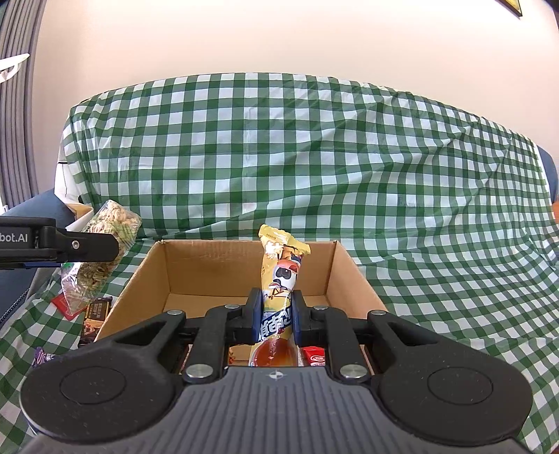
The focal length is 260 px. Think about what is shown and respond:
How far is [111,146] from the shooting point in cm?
51.3

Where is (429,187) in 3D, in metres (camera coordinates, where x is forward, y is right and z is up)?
(0.624, 0.420, 0.129)

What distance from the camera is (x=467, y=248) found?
2.004 feet

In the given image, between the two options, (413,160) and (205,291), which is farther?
(413,160)

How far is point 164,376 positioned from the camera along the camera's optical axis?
0.05 meters

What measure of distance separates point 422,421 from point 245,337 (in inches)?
2.76

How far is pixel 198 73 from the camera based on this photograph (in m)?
0.66

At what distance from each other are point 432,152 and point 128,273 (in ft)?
2.68

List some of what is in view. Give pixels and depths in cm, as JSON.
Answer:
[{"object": "cardboard box", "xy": [244, 269], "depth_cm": 40.2}, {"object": "upright yellow snack packet", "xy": [279, 286], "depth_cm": 13.6}]

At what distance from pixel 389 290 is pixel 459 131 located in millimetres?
555

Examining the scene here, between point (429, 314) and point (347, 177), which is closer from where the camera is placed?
point (429, 314)

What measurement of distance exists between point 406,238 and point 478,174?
0.36 meters

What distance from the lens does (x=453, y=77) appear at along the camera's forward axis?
67.1 centimetres

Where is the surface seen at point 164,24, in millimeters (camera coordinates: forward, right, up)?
(578, -361, 676)

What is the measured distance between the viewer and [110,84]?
0.64 meters

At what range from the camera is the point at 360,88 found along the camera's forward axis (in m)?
0.59

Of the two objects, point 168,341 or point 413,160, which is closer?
point 168,341

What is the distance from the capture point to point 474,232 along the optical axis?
630mm
